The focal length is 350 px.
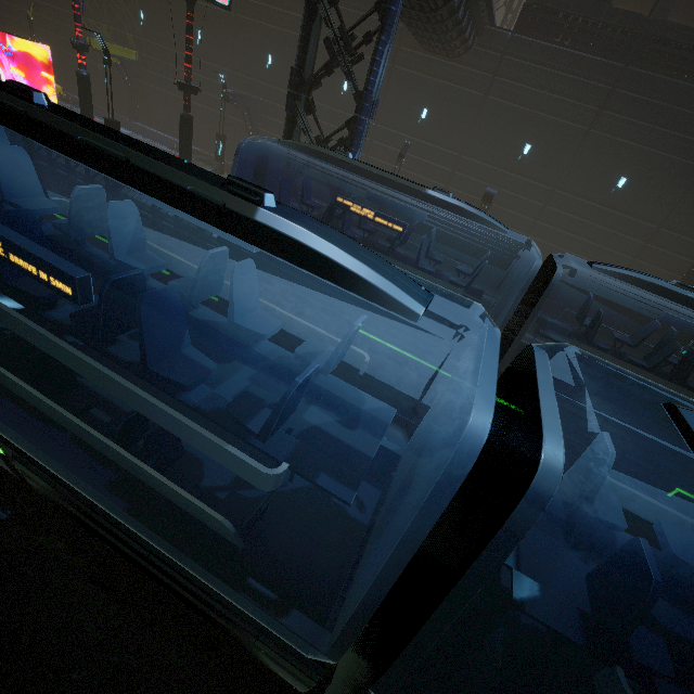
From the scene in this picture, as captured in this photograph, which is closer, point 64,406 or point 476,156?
point 64,406

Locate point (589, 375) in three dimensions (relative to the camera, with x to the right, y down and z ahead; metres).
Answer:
(6.99, 0.83, 10.01)

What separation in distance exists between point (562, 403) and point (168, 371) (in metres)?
8.32

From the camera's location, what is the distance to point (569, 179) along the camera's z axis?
20.4 meters

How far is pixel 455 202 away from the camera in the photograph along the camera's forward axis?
8203 millimetres

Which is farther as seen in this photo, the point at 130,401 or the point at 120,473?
the point at 120,473

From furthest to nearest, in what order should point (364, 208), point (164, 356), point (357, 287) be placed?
point (364, 208) → point (164, 356) → point (357, 287)

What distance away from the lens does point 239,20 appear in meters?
23.7

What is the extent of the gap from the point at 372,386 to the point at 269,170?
740 centimetres

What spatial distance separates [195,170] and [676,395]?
962 centimetres

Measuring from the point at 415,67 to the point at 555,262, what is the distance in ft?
65.2

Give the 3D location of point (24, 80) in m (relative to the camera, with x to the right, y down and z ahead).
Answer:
(-21.66, -17.87, 23.30)

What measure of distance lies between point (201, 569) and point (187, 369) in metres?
1.94

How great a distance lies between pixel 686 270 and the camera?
19844 millimetres

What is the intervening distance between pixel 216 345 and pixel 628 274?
842 centimetres

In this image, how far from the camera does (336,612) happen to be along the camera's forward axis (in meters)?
4.68

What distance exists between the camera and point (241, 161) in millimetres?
9195

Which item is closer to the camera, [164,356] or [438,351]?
[164,356]

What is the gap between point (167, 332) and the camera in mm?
3311

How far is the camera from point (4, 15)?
3112 cm

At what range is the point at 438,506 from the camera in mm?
2213

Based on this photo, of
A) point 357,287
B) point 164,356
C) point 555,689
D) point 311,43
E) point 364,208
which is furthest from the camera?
point 311,43

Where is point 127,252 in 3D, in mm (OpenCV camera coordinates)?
(-2984, -1289, 4715)
